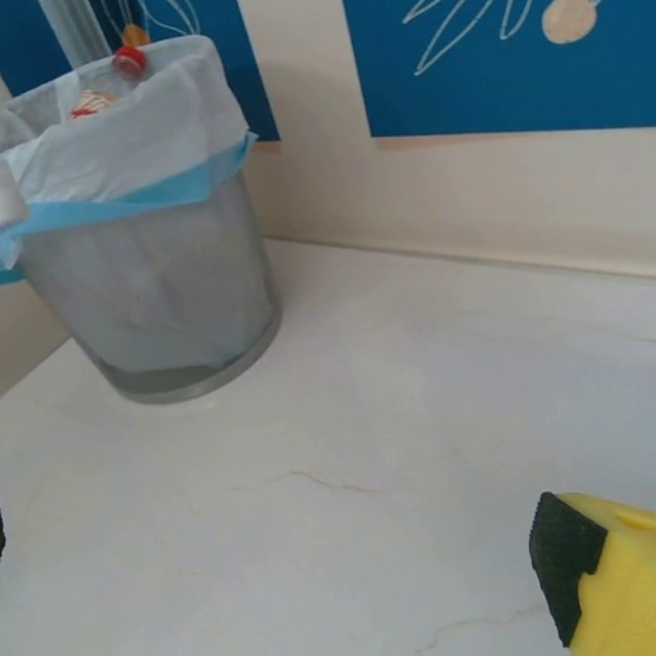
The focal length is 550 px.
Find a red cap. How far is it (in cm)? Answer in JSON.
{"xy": [129, 62], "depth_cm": 55.2}
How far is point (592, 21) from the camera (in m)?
0.400
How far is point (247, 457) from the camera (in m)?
0.466
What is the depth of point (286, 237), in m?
0.764
